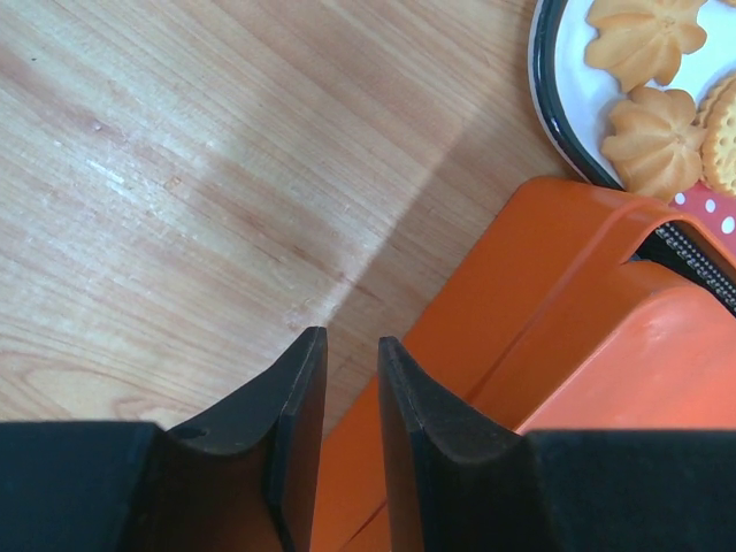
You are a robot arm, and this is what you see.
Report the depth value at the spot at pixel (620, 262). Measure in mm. About 132 mm from the camera.
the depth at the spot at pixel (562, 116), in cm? Estimated at 16.5 cm.
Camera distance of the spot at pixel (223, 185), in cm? Roughly 15.7 cm from the viewpoint.
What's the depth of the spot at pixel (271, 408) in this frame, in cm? Roughly 8.5 cm.
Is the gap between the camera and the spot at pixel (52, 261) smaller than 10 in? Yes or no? Yes.
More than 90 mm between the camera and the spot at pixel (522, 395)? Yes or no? Yes.
